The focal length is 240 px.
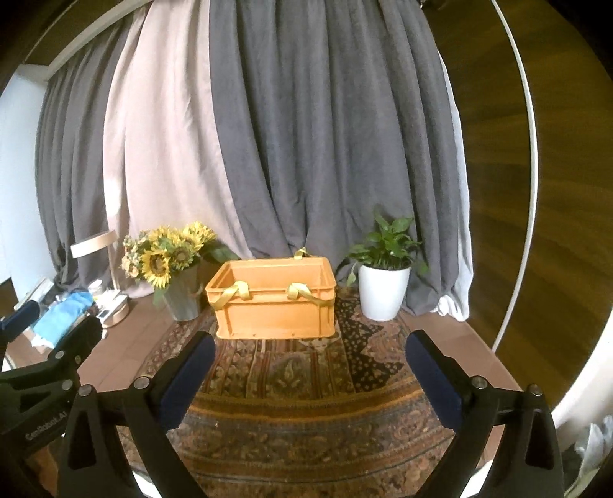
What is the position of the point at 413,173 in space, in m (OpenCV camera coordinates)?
(0.265, -0.230, 0.533)

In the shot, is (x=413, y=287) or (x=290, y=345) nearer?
(x=290, y=345)

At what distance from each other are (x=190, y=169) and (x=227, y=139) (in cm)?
14.3

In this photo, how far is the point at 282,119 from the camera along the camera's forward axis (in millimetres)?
560

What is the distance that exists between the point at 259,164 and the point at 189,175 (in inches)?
8.78

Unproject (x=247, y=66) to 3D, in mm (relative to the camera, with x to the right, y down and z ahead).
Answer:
(-181, -564, 486)

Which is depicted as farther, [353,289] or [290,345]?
[353,289]

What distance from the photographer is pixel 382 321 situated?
0.611m

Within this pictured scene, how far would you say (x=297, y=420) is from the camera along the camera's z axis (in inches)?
13.24

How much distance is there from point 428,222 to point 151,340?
0.792 metres

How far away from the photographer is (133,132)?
0.521 meters

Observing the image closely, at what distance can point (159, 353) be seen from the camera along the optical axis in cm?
47.3

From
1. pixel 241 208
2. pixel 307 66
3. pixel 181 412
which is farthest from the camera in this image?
pixel 241 208

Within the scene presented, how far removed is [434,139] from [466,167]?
143 millimetres

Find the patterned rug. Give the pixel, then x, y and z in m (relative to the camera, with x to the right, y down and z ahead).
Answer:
[303,379], at (-0.014, 0.232, 0.430)

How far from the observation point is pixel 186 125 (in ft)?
1.752

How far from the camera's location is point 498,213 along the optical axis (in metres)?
0.423

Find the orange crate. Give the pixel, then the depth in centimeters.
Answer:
(274,307), 52.0 centimeters

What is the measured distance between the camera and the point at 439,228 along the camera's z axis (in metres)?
0.538
